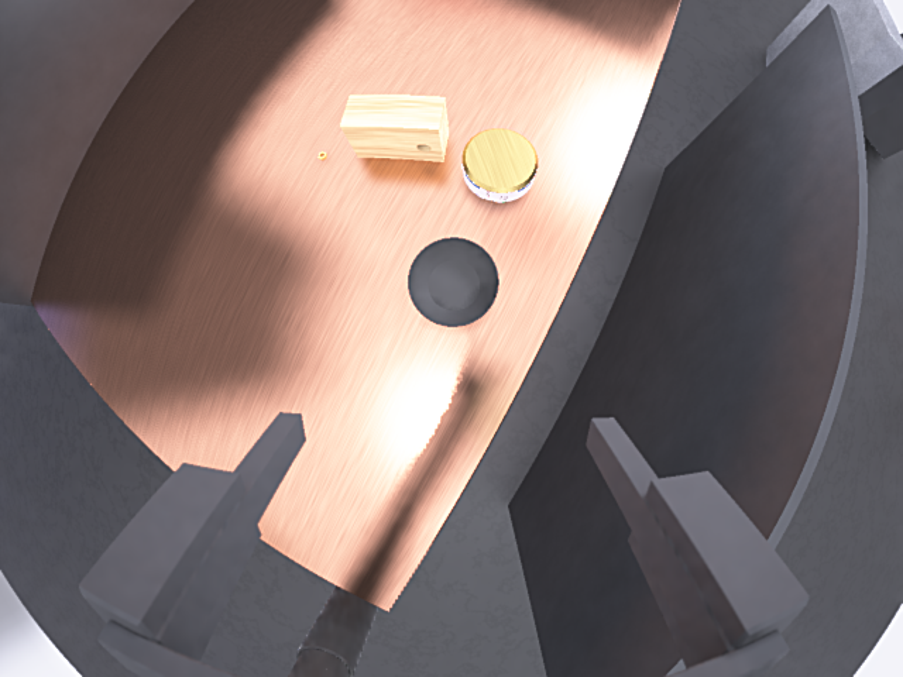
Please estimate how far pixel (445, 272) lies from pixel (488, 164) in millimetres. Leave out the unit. 130
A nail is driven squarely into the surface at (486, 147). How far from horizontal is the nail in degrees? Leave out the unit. 90
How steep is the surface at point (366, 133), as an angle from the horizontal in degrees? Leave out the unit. 89
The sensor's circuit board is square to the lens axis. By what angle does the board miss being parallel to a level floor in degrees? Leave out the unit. 3
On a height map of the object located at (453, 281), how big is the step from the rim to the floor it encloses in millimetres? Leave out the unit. 23
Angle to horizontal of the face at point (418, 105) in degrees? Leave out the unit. 0
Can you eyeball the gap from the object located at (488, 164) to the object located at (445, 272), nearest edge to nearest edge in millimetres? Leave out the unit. 58
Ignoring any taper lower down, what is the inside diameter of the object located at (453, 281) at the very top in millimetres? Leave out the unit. 93
